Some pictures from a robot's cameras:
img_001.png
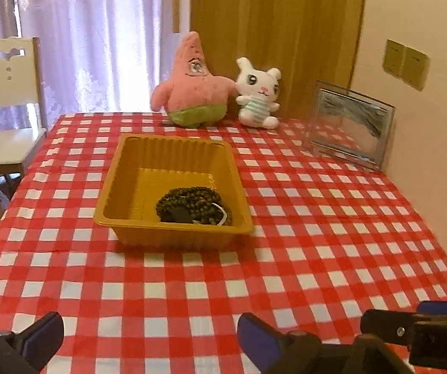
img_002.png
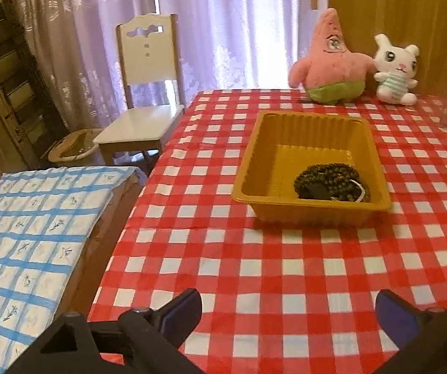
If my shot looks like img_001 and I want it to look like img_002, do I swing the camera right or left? Left
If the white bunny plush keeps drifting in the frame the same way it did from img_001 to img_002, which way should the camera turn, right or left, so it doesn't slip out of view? Right
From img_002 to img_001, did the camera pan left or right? Right
